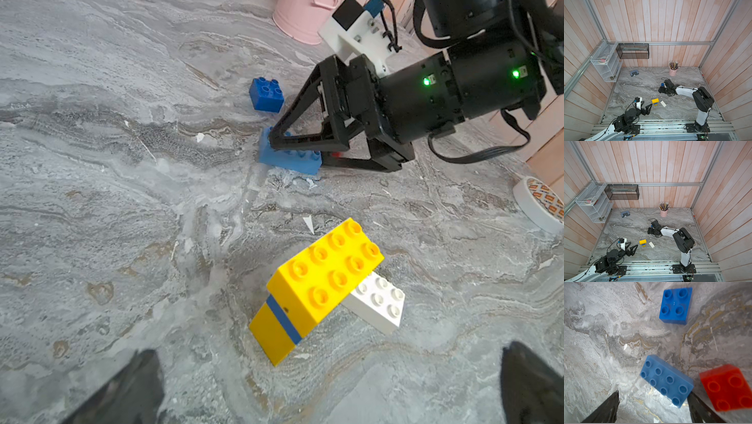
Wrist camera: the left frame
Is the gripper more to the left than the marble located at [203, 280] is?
no
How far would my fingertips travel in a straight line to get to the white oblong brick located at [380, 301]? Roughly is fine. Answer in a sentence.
From the end effector fingertips to the white oblong brick located at [380, 301] it is 19 cm.
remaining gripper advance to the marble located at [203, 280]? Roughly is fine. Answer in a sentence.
Projected onto the approach axis, the distance from the fingertips to the marble located at [203, 280] comes to 12 cm.
